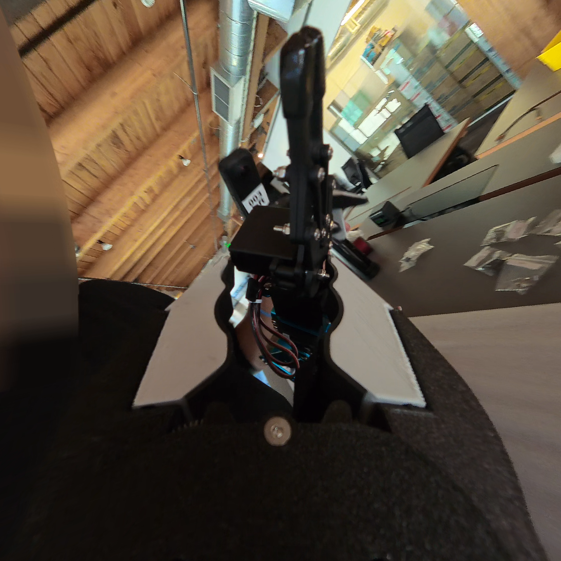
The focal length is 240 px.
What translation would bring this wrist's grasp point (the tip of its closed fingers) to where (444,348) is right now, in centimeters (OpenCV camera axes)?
(22.5, 10.8, 16.9)

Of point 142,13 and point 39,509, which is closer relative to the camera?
point 39,509

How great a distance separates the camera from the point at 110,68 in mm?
2202

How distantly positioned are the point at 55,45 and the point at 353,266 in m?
2.796

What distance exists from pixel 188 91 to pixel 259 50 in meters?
1.098

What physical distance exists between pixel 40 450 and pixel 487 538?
0.911 feet

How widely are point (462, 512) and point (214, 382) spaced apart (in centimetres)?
5.8

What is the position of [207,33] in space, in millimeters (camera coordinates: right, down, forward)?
(-757, -2579, 2454)

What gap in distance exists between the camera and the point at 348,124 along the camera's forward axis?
472.3 centimetres

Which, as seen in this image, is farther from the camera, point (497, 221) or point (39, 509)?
point (497, 221)

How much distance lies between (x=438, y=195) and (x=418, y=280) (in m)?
0.310

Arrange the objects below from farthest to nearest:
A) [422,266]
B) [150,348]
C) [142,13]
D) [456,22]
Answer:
[456,22] > [142,13] > [422,266] > [150,348]

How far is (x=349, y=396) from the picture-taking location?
67mm

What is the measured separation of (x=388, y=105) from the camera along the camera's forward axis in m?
4.009

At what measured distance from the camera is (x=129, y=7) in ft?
6.545

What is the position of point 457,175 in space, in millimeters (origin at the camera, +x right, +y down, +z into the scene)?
(453, -269, 603)

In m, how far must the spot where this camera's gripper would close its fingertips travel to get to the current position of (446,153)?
2.030

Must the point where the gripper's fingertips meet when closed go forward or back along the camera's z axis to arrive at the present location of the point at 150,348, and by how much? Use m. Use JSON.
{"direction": "back", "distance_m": 0.077}

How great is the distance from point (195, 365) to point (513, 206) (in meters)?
0.535

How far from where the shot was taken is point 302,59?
0.215 feet

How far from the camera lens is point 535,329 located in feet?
0.822

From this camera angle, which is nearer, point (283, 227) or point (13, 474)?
point (283, 227)

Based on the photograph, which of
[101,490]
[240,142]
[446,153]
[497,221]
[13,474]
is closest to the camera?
[101,490]

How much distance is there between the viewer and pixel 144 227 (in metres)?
4.371

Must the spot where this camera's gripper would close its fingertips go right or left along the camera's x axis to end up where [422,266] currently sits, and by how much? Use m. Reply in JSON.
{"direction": "right", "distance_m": 0.291}

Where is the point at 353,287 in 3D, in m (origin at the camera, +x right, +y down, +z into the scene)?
(0.032, 0.003, 0.103)

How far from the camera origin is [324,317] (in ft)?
0.504
